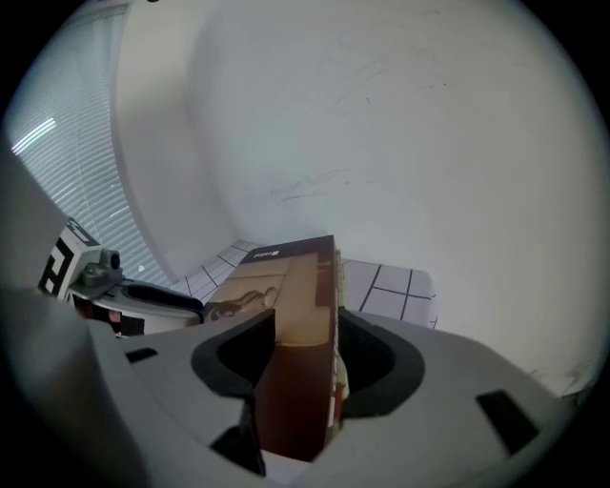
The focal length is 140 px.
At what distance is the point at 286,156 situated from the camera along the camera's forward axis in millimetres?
229

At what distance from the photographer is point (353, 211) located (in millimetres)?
209

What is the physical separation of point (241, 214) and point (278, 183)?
8.86 inches

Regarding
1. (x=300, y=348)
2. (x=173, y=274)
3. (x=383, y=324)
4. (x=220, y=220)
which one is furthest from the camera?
(x=220, y=220)

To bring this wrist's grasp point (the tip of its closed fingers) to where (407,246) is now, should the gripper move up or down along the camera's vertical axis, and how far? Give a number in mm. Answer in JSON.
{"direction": "up", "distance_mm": 47}

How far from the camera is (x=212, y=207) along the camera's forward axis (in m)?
0.470

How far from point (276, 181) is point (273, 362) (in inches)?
11.11

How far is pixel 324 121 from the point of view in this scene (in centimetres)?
16.2

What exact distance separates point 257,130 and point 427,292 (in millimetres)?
387

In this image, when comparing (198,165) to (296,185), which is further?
(198,165)

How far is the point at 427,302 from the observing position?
140 mm

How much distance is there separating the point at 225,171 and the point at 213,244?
0.270m

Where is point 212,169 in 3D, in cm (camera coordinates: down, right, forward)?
(-25.0, -32.2, 41.3)

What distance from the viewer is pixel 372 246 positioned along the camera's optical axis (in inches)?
8.55

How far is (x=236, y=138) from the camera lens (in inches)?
10.81

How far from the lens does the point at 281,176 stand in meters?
0.259

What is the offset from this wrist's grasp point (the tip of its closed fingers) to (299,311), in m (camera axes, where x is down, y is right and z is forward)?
(0.005, 0.002, 0.006)

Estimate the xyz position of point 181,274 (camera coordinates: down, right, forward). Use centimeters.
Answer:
(11.0, -42.6, 39.8)

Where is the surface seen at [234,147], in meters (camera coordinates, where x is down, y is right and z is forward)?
(-0.231, -0.173, 0.293)

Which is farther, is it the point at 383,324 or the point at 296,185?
the point at 296,185

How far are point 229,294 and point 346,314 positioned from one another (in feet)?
0.420

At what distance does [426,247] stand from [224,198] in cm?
56.1

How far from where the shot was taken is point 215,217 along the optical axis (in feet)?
1.589

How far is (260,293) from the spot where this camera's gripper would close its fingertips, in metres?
0.049

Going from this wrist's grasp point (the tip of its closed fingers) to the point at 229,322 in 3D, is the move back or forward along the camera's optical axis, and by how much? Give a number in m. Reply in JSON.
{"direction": "back", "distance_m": 0.036}

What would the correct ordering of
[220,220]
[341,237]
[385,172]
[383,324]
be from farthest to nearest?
[220,220] > [341,237] > [385,172] > [383,324]

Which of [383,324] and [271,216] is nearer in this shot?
[383,324]
